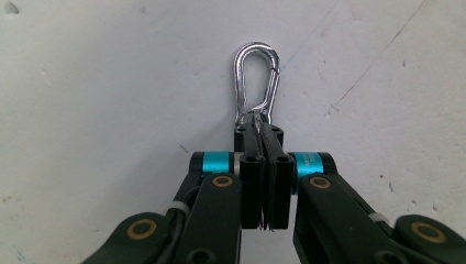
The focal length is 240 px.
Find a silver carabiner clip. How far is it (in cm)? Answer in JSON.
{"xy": [256, 47], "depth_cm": 11.8}
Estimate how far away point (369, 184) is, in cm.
12.8
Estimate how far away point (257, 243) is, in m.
0.122
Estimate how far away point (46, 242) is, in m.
0.111
